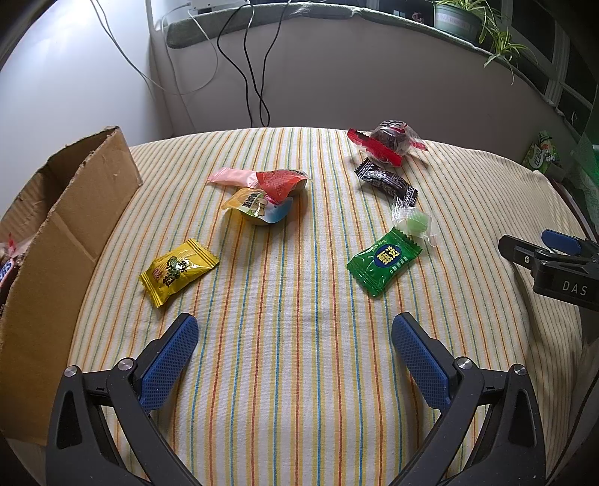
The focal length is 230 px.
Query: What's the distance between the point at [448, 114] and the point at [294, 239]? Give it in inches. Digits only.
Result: 24.2
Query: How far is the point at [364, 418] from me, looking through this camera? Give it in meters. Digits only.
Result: 0.080
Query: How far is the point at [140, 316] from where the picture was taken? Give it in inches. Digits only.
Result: 4.2
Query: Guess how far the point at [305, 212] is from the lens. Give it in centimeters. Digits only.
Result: 15.2
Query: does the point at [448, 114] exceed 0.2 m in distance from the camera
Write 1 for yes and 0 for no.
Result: 1
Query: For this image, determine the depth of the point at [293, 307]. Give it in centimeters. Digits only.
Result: 11.5
